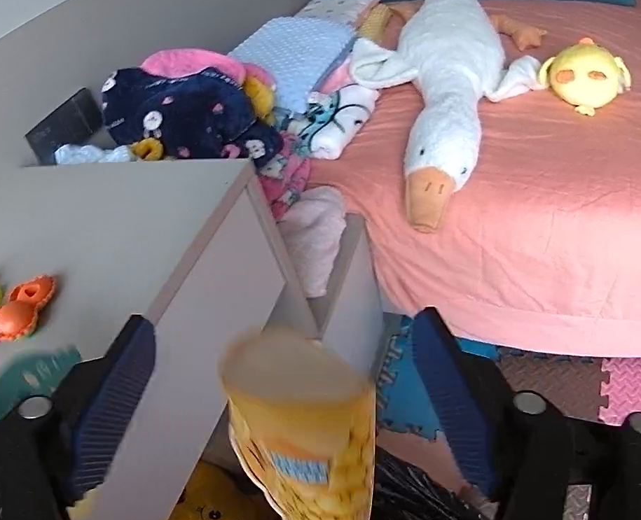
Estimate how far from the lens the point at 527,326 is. 860 millimeters
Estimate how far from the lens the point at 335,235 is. 747 millimeters
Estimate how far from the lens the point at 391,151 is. 832 millimeters
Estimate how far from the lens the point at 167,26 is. 888 millimeters
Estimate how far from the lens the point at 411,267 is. 845 millimeters
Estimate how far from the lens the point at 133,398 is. 98 millimeters
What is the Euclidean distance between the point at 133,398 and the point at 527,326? 917 millimeters
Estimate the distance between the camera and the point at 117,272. 348 millimeters
